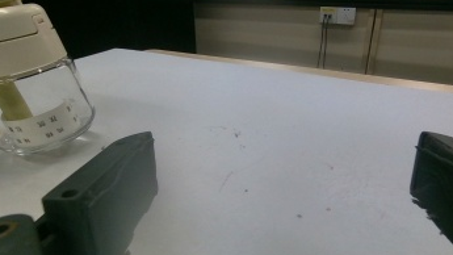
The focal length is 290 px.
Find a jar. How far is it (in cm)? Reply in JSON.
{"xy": [32, 91], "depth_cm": 23.7}
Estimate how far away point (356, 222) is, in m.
0.191
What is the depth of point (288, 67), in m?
0.577
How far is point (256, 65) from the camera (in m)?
0.600
